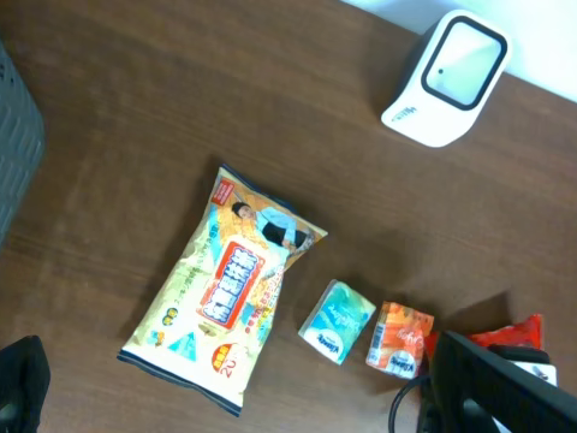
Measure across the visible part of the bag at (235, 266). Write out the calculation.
True size: about 21.2 cm
Edge pixels: (178, 384), (269, 198)
Size in pixels = sqrt((269 - 178)^2 + (384 - 198)^2) = 207 px
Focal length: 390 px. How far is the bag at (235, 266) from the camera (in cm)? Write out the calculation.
Distance from the camera = focal length * true size / size in pixels = 390 * 21.2 / 207 = 39.9 cm
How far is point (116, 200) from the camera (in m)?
0.425
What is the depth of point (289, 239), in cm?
40.8
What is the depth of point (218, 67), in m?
0.460
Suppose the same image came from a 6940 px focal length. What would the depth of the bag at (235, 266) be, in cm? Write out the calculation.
Distance from the camera = focal length * true size / size in pixels = 6940 * 21.2 / 207 = 710.8 cm
